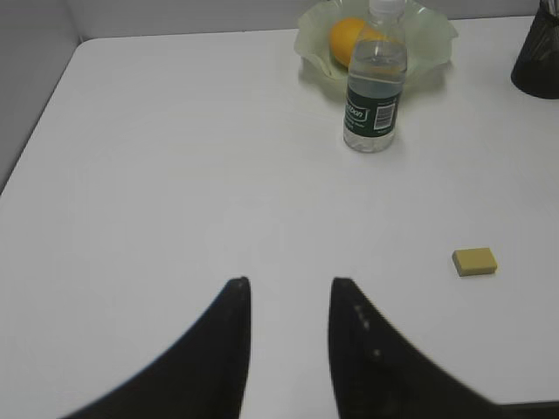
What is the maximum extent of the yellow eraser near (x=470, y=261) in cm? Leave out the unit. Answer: 3.4
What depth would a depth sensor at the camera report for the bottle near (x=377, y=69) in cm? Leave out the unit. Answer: 42.2
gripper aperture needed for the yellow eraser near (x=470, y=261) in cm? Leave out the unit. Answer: 2.3
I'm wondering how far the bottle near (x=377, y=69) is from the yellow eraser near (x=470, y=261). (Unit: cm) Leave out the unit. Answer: 20.0
